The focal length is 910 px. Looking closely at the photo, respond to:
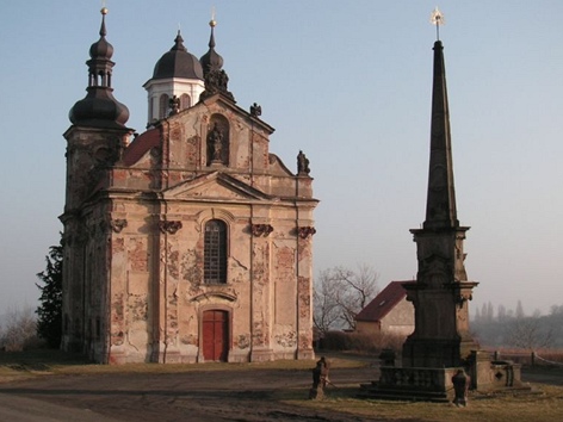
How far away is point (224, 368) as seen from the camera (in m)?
37.8

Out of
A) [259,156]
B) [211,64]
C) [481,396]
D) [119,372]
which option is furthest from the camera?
[211,64]

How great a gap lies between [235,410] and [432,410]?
4869 mm

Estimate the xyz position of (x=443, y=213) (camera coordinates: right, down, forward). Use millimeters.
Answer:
(4542, 84, 25402)

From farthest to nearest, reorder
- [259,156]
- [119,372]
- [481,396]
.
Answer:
[259,156] → [119,372] → [481,396]

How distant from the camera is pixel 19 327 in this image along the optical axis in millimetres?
77898

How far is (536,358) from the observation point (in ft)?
126

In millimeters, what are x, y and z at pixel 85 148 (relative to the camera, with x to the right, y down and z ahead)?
(-10222, -3265, 47767)

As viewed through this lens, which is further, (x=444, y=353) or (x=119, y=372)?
(x=119, y=372)

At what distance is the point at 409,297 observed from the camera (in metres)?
25.7

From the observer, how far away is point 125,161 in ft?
147

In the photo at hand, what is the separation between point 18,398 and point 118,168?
16243 millimetres

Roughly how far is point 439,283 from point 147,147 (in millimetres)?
22823

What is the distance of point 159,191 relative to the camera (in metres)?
40.5

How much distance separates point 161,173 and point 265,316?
802cm

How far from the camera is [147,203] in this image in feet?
133

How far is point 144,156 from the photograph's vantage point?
40.8 m

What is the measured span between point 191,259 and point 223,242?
178cm

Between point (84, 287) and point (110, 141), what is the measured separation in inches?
306

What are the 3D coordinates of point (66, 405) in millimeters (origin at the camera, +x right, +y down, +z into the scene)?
(-5645, 5117, 24059)

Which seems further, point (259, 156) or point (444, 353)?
point (259, 156)

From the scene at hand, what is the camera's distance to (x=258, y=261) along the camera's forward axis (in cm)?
4181
